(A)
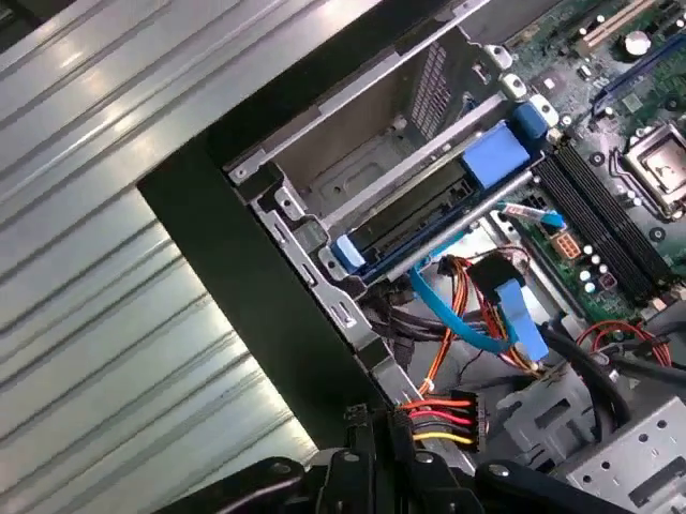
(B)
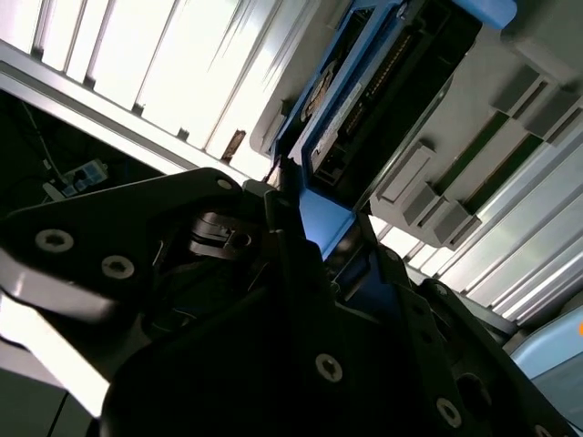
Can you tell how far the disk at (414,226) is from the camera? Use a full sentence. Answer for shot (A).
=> The disk at (414,226) has a depth from the camera of 21 centimeters.
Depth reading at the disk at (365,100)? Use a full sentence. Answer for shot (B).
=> Looking through the camera, the disk at (365,100) is about 13 centimeters away.
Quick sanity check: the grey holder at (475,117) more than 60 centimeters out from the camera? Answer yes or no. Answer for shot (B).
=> No
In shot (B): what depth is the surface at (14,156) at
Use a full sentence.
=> The camera is separated from the surface at (14,156) by 116 centimeters.
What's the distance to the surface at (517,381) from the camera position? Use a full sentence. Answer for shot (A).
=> Looking through the camera, the surface at (517,381) is about 34 centimeters away.
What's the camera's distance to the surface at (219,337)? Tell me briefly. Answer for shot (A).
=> The depth at the surface at (219,337) is 36 centimeters.
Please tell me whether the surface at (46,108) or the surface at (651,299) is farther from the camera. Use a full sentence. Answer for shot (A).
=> Of the pair the surface at (46,108) and the surface at (651,299), the one farther out is the surface at (46,108).
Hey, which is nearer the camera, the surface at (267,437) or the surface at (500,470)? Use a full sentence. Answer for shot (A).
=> Of the two, the surface at (267,437) and the surface at (500,470), the one nearest the camera is the surface at (500,470).
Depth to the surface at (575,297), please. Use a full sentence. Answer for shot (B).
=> Measured from the camera, the surface at (575,297) is 37 centimeters away.
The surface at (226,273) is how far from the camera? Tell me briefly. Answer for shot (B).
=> The surface at (226,273) is at a depth of 10 centimeters.
